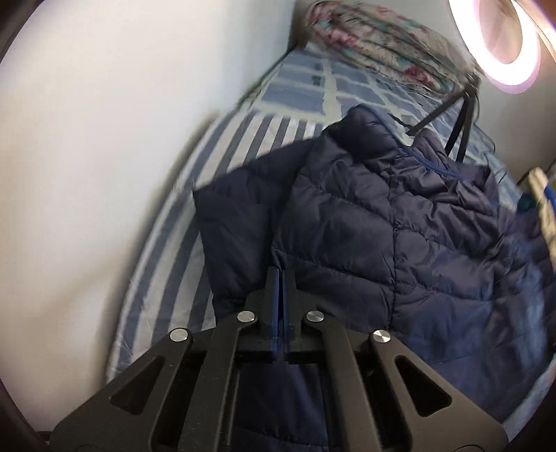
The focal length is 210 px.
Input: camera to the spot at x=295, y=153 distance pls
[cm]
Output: 19.8
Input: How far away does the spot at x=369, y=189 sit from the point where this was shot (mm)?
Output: 171
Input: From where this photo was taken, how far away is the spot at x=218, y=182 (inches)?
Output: 6.7
